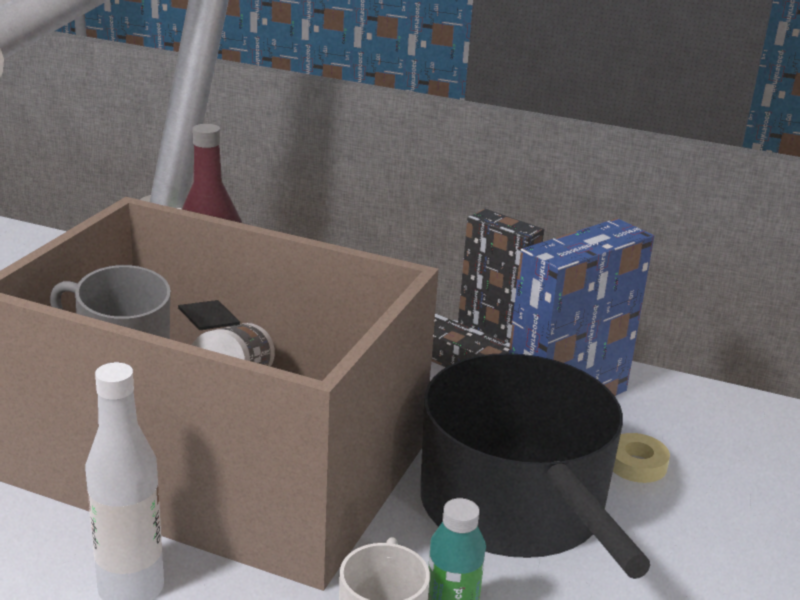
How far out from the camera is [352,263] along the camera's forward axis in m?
1.168

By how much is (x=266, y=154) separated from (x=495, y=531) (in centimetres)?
85.8

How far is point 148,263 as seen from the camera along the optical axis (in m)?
1.276

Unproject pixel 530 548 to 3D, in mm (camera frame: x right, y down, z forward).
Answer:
(127, 242, 1085)

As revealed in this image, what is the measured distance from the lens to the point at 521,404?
48.57 inches

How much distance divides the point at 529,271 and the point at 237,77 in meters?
0.695

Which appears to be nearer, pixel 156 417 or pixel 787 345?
pixel 156 417

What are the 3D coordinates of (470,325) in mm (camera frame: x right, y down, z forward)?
(91, 33, 1444)

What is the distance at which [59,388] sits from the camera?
105.6 cm

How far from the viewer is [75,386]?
1.046 meters

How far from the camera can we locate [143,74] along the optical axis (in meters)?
1.761

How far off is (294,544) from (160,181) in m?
0.578

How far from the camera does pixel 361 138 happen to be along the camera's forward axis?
167.2cm

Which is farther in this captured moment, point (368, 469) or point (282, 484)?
point (368, 469)

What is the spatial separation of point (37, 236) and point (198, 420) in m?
0.776

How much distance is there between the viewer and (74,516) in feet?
3.637

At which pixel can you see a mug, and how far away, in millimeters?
(384, 573), 979 millimeters

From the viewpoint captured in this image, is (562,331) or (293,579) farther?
(562,331)
